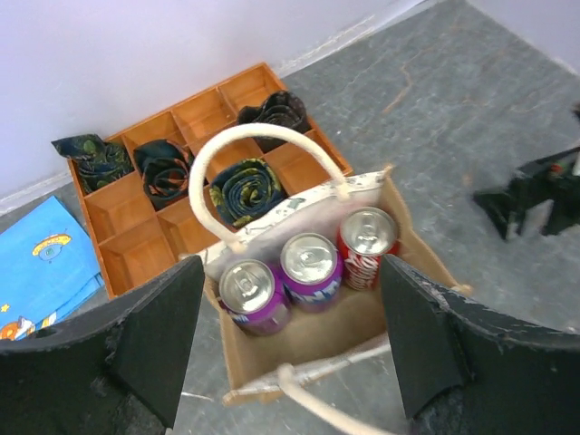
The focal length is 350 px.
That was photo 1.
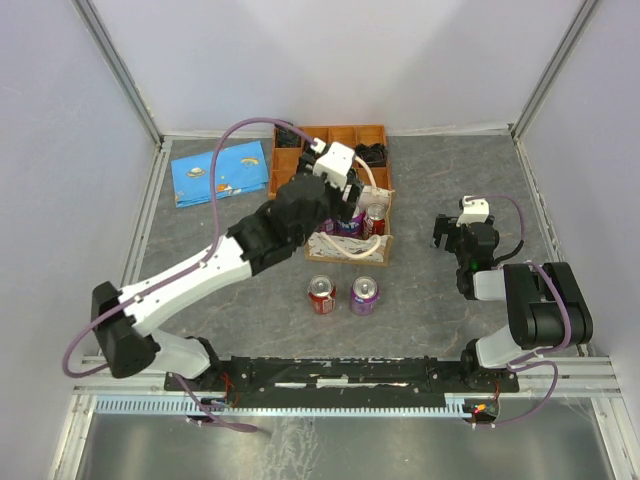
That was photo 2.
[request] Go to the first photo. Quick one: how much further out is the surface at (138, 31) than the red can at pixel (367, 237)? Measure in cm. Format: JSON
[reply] {"value_cm": 11.4}
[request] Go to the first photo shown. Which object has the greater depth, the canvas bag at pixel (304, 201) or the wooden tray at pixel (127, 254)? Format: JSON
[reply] {"value": "wooden tray"}
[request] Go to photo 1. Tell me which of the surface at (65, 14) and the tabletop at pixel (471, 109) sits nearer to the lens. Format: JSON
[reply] {"value": "surface at (65, 14)"}
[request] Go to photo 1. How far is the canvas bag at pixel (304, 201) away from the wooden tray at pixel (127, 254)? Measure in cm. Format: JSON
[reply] {"value_cm": 29.6}
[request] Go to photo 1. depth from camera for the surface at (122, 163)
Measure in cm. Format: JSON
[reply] {"value_cm": 51.2}
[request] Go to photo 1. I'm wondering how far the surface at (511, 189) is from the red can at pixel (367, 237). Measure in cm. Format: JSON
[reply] {"value_cm": 15.0}
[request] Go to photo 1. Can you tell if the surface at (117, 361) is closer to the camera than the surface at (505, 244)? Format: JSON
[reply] {"value": true}
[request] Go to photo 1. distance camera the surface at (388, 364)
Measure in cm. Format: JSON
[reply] {"value_cm": 40.1}
